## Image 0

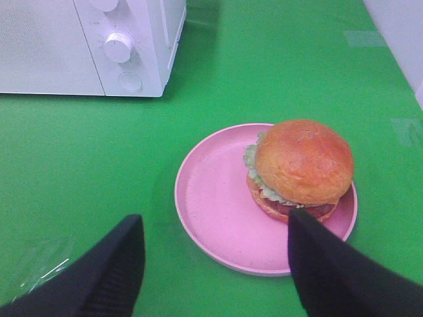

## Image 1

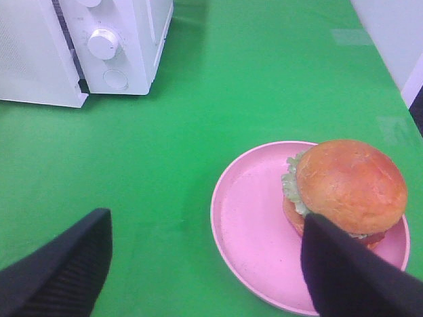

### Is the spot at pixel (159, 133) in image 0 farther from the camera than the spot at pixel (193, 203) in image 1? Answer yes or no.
Yes

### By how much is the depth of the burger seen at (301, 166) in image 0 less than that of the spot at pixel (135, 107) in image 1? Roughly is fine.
0.19 m

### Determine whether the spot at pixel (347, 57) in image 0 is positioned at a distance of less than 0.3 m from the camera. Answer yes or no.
No

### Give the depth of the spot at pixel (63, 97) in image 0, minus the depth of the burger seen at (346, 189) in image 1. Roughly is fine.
0.23 m

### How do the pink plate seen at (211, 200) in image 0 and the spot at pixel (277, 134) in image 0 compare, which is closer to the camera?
The spot at pixel (277, 134) in image 0

